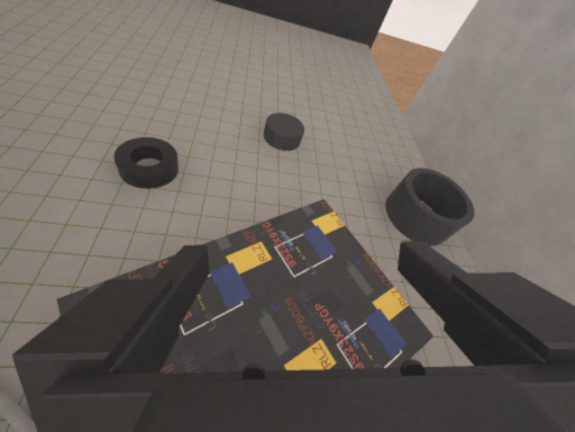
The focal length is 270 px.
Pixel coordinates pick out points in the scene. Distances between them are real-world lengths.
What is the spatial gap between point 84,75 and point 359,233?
43.6 cm

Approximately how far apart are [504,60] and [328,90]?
1.374ft

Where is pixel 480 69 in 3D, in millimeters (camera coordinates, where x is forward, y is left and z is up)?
(656, -472, 359)

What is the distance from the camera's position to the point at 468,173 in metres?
0.649

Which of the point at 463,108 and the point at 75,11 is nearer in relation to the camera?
the point at 75,11

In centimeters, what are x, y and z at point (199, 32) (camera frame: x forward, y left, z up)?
(54.1, 17.8, 37.1)

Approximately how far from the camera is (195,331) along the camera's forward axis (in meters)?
0.194

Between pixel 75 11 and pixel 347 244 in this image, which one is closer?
pixel 347 244

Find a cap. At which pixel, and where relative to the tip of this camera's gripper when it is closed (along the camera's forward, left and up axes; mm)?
(283, 132), offset (231, 14, 139)

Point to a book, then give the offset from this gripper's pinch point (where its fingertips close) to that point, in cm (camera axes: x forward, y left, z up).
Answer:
(289, 302), offset (8.2, 0.7, -5.0)

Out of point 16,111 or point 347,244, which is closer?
point 347,244

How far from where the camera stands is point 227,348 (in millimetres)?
193

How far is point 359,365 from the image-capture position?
0.209 metres

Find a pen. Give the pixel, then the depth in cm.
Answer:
[15,414], 16.5 cm

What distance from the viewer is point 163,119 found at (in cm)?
36.3

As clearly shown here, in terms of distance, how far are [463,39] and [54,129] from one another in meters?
0.926

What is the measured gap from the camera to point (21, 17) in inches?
16.55

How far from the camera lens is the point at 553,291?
0.456 metres

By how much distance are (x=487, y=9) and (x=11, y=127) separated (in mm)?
963

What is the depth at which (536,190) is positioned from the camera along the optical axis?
501mm
